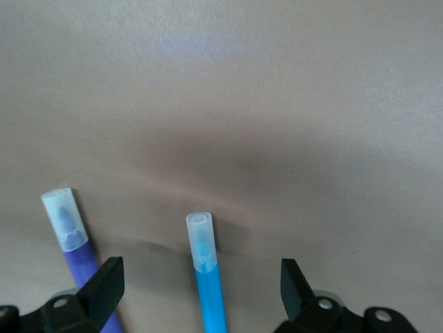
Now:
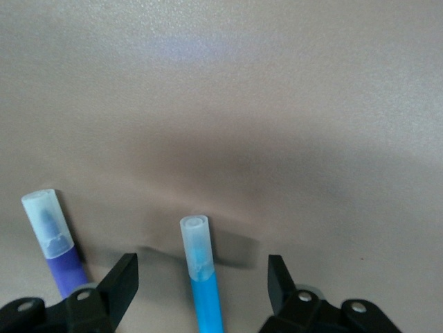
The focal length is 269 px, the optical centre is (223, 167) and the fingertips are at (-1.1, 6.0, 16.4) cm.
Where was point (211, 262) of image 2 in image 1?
[215, 255]
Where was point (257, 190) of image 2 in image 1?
[257, 188]
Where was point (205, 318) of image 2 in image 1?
[209, 306]
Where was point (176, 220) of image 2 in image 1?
[182, 216]
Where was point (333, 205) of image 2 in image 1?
[326, 203]
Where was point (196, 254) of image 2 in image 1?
[201, 247]
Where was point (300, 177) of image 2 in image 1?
[296, 177]
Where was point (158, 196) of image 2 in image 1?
[165, 194]
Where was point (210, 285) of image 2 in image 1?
[214, 276]
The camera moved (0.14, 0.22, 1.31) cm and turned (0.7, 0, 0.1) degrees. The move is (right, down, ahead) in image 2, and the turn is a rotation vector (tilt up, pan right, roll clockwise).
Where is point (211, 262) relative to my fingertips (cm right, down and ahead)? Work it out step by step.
In image 1: (215, 255)
Lens distortion: small
With the camera's turn undone = (215, 255) rotated by (-0.7, 0, -0.1) degrees = (215, 259)
Parallax in x = 215 - 211 = 4 px, too small to triangulate
Depth ≈ 15.8 cm
Right of the camera = (x - centre x) · depth / focal length = (211 - 223) · 15.8 / 269 = -0.7 cm
Down from the camera = (y - centre y) · depth / focal length = (262 - 167) · 15.8 / 269 = 5.6 cm
From the fingertips = (right, down, depth) - fingertips = (-0.7, 5.6, 15.8) - (-1.1, 6.0, 16.4) = (0.4, -0.4, -0.6) cm
Would closing now pinch that exact spot? yes
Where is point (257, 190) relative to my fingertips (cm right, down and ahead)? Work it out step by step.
In image 1: (257, 188)
Lens distortion: small
With the camera's turn undone = (257, 188) rotated by (-0.7, 0, -0.1) degrees = (257, 191)
Parallax in y = 191 - 190 = 1 px, too small to triangulate
Depth ≈ 15.0 cm
Right of the camera = (x - centre x) · depth / focal length = (257 - 223) · 15.0 / 269 = 1.9 cm
Down from the camera = (y - centre y) · depth / focal length = (190 - 167) · 15.0 / 269 = 1.3 cm
From the fingertips = (right, down, depth) - fingertips = (1.9, 1.3, 15.0) - (-1.1, 6.0, 16.4) = (3.0, -4.7, -1.4) cm
Would closing now pinch that exact spot? no
